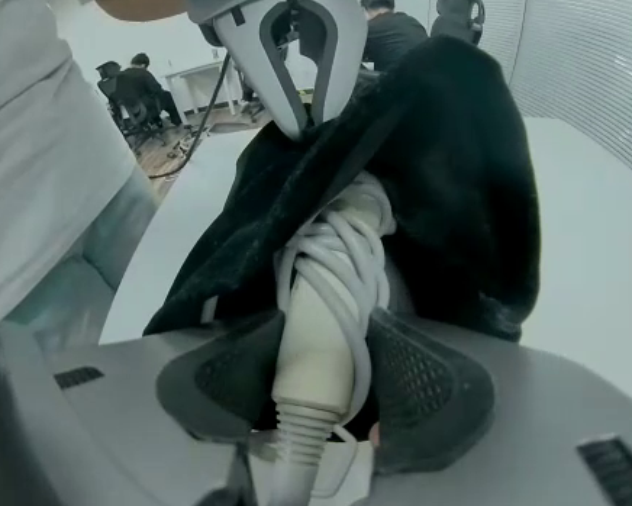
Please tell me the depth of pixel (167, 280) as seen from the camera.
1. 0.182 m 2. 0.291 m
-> 1.
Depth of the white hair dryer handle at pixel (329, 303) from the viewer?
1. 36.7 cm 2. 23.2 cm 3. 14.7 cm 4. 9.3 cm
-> 4.
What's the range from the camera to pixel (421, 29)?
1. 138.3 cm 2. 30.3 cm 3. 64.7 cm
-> 3.
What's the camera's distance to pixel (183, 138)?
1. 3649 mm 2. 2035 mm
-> 2.
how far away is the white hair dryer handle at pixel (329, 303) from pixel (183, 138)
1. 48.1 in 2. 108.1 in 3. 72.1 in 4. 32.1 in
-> 2.
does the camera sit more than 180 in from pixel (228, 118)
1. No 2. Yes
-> 1.
